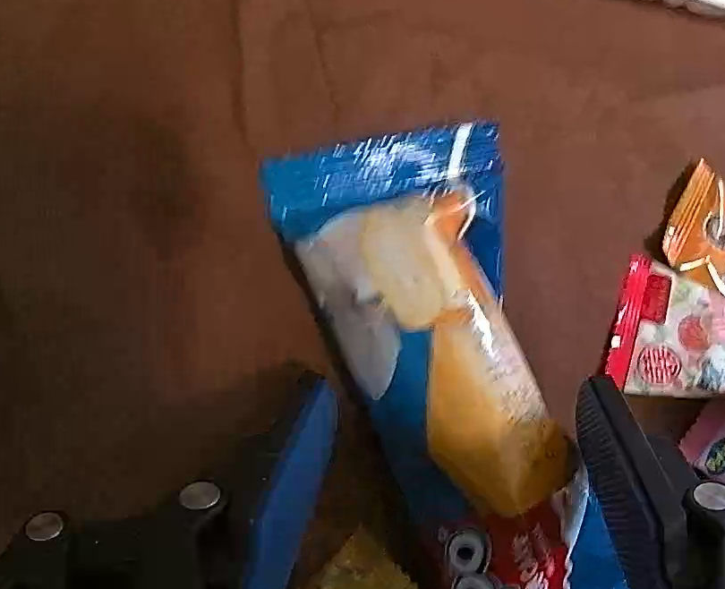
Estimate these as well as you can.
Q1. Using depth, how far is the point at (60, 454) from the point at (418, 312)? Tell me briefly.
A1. My estimate is 3.8 inches.

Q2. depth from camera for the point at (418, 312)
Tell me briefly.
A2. Approximately 4.8 inches.

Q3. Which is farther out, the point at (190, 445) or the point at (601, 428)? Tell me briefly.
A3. Farther: the point at (190, 445)

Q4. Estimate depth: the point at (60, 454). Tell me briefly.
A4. I'd say 4.8 inches.

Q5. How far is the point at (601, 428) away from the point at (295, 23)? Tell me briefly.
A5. 5.8 inches

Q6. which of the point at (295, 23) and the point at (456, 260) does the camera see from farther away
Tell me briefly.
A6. The point at (295, 23) lies farther out.

